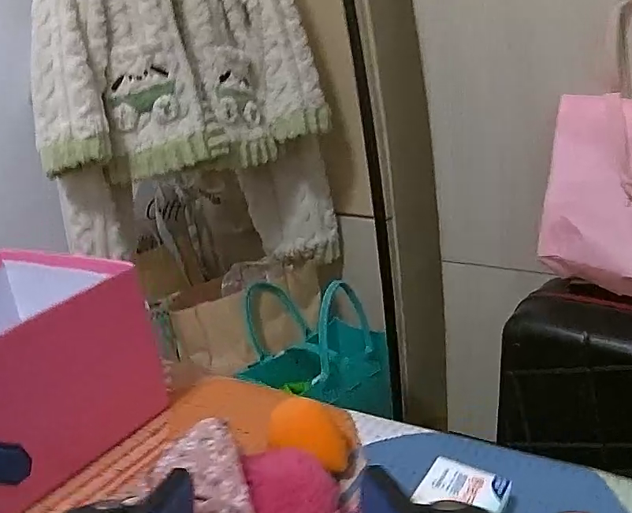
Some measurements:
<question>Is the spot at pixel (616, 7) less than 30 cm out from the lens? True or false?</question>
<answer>False.</answer>
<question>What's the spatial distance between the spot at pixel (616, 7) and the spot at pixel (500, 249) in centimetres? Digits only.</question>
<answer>45.0</answer>
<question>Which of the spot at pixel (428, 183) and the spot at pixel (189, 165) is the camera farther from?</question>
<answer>spot at pixel (428, 183)</answer>
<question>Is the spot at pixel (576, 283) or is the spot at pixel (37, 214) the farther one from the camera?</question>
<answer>spot at pixel (37, 214)</answer>
